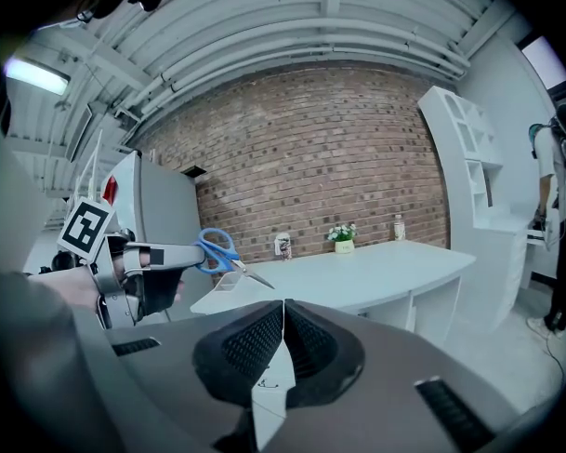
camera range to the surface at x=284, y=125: 95.1 cm
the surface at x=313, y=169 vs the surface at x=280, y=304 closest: the surface at x=280, y=304
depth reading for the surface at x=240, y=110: 99.1 cm
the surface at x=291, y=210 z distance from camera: 97.8 cm
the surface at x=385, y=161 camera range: 86.7 cm
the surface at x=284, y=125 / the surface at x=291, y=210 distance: 67.0 cm
